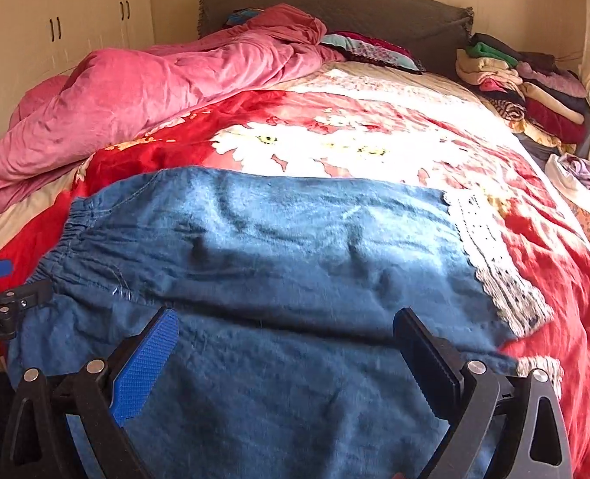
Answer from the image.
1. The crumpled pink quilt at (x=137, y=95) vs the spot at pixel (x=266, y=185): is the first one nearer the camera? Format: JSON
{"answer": false}
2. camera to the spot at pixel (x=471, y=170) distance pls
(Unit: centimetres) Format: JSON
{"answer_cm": 35.7}
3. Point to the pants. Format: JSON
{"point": [267, 255]}
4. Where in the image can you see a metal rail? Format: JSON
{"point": null}
